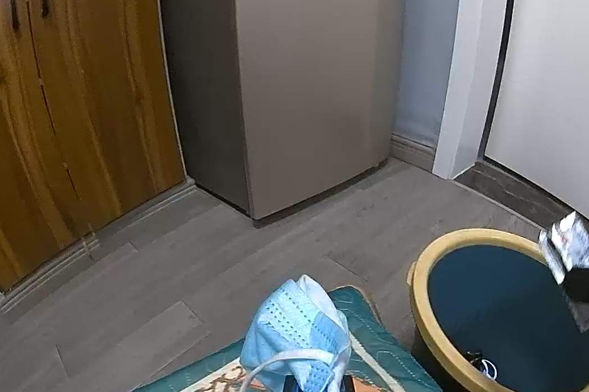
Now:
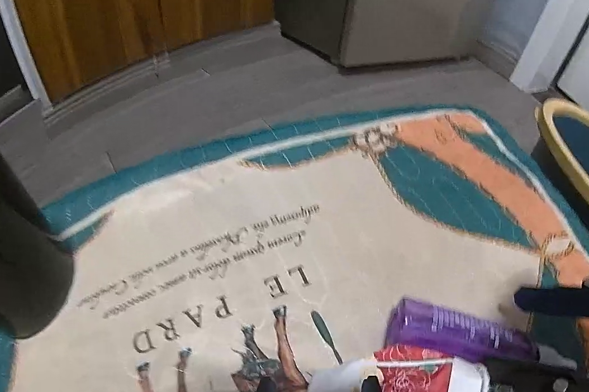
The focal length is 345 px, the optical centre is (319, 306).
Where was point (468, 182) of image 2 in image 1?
out of view
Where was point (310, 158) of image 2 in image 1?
out of view
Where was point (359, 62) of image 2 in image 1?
[269, 213]
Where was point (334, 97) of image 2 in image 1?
[248, 259]
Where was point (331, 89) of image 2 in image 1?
[246, 250]
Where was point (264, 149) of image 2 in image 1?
out of view
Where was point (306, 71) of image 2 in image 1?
[222, 231]
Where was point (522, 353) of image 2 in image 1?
out of view
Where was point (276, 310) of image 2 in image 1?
out of view
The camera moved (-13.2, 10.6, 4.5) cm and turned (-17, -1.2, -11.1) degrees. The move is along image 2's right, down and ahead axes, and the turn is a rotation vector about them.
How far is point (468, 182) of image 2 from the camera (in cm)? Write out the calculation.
Same point in image 1: out of view, so can't triangulate
Depth by eye: about 25.0 cm
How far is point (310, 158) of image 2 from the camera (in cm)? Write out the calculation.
Same point in image 1: out of view, so can't triangulate
Depth by eye: about 24.1 cm
